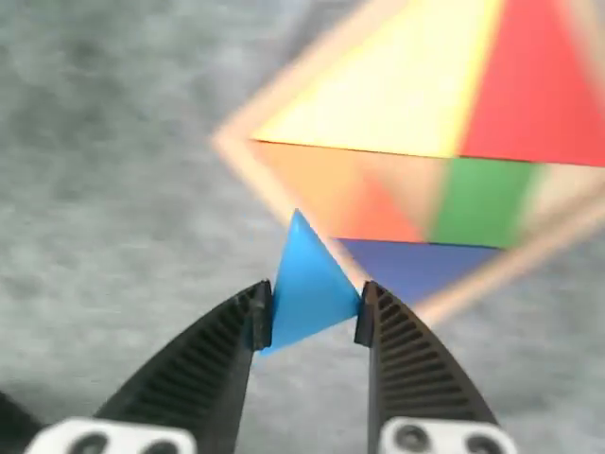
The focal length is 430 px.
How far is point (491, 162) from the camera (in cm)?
16.2
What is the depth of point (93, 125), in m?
0.166
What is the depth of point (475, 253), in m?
0.178
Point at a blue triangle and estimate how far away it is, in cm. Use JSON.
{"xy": [414, 270], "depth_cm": 18.2}
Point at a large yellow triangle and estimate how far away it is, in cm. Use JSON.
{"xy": [398, 95], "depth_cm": 15.1}
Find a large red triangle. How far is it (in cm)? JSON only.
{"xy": [539, 113], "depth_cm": 15.5}
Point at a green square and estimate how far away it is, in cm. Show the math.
Position in the image: (486, 189)
Endpoints: (472, 244), (495, 160)
Size in pixels = √((495 − 472)² + (244 − 160)²) = 87 px
Real size ≈ 3.5 cm
Distance = focal length × real size ÷ size in pixels = 430 × 3.5 ÷ 87 = 17.3 cm
